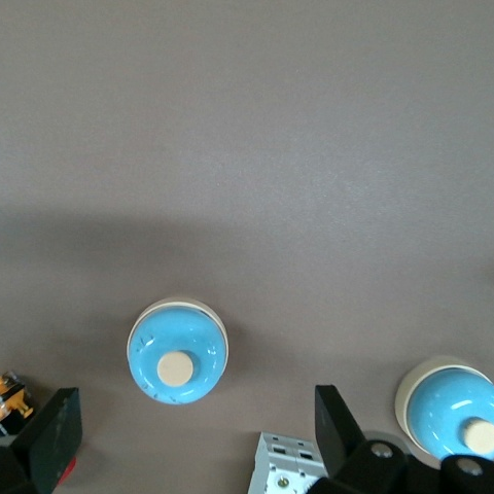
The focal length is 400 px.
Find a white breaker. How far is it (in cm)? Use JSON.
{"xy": [289, 469], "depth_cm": 23.0}
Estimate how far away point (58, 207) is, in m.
0.253
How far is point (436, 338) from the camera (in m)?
0.264
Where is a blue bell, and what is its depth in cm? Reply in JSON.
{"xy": [176, 352], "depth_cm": 22.4}
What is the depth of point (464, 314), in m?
0.263
